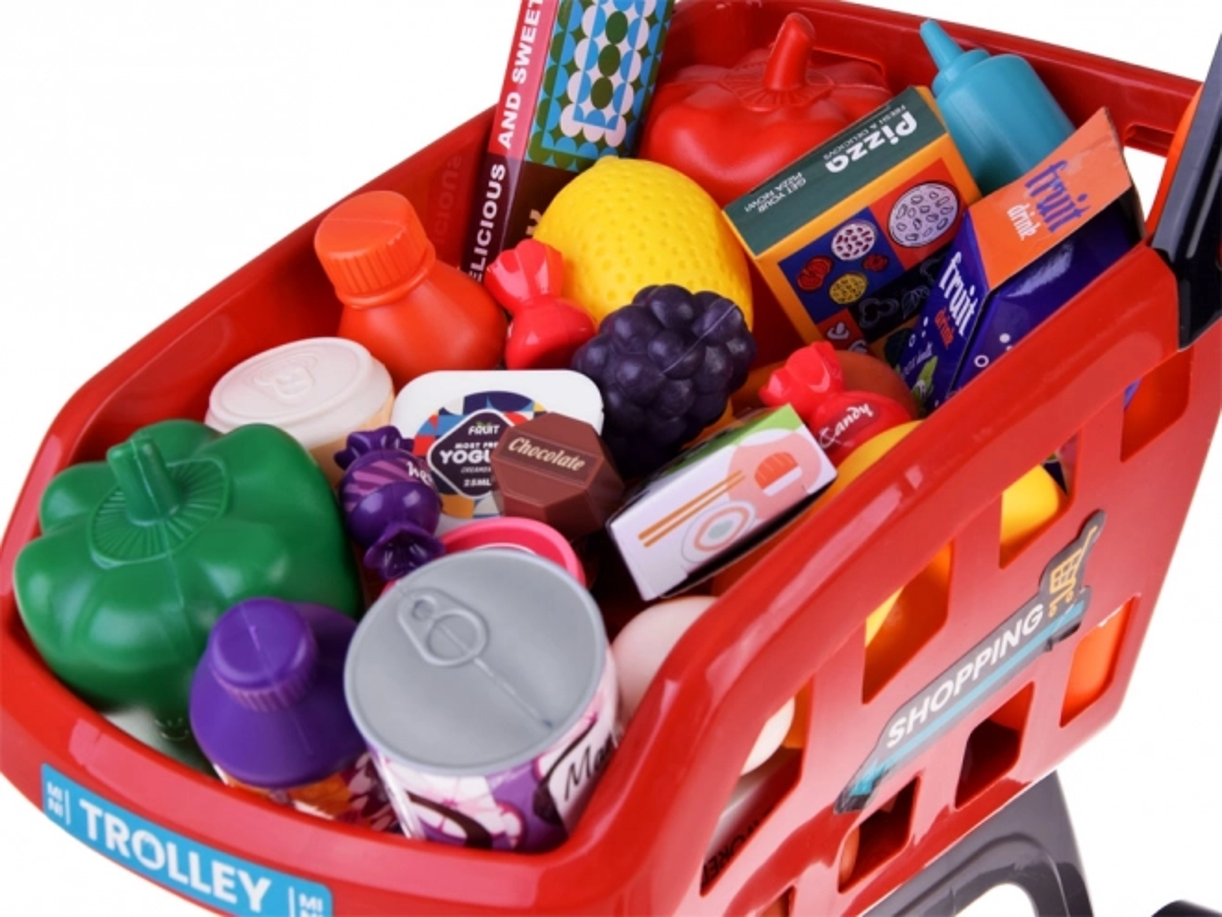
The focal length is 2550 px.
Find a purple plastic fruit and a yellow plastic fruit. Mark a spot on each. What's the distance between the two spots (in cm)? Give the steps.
Purple plastic fruit: at (665, 371), depth ≈ 59.3 cm
Yellow plastic fruit: at (641, 236), depth ≈ 63.5 cm
Gap in the image plane ≈ 3.5 cm
Depth gap = 63.5 - 59.3 = 4.2 cm
Straight-line distance = sqrt(gap in the image plane^2 + depth gap^2) = sqrt(3.5^2 + 4.2^2) = 5.5 cm
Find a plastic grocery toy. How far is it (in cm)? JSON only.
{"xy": [173, 554], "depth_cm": 53.8}
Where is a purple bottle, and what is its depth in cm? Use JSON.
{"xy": [286, 712], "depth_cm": 51.0}
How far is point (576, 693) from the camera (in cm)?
49.9
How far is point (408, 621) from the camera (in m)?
0.510
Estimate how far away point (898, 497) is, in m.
0.531
